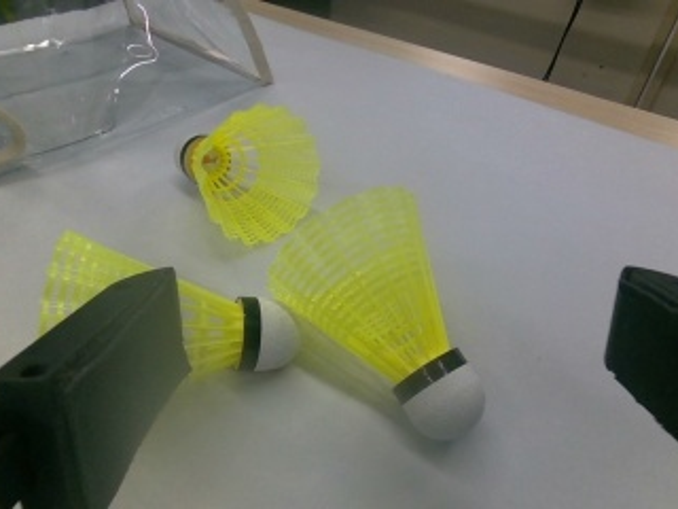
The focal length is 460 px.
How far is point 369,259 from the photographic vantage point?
155 mm

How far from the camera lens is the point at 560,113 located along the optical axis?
13.15 inches

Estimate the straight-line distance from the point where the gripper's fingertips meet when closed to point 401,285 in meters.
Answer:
0.04

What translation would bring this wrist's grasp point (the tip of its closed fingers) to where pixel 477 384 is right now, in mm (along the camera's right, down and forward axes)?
(31, 34, 31)

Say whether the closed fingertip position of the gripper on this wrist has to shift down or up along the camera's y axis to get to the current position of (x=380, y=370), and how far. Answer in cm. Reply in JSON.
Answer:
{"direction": "down", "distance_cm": 3.3}

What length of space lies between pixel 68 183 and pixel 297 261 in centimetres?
17.6

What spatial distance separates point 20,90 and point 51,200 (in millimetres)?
163

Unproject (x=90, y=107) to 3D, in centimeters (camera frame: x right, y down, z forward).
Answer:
(-17.6, -10.4, 32.9)

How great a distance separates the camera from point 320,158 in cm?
28.5

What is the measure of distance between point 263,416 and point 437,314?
0.226 ft

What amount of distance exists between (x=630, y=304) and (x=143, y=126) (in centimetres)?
30.8

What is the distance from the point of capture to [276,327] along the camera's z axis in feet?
0.52

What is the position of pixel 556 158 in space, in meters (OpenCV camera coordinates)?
(0.138, -0.061, 0.288)

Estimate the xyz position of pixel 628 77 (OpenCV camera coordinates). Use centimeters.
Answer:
(81.4, -49.8, 126.0)

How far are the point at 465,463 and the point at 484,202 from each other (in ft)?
0.49

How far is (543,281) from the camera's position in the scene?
209 millimetres

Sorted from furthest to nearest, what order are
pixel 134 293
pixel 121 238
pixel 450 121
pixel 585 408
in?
1. pixel 450 121
2. pixel 121 238
3. pixel 585 408
4. pixel 134 293

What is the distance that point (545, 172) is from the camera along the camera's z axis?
0.28 metres

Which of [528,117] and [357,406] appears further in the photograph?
[528,117]

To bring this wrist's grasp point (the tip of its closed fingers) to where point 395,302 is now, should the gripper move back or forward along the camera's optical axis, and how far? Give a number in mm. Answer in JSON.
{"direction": "forward", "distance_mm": 41}

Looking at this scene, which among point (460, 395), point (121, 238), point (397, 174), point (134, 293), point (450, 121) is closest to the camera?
point (134, 293)

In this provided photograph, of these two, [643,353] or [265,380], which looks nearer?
[643,353]

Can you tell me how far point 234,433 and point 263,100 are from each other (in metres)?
0.26

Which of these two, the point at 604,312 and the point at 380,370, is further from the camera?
the point at 604,312

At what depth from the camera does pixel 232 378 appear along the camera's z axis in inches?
6.69

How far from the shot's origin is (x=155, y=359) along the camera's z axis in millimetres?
72

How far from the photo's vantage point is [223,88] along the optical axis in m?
0.36
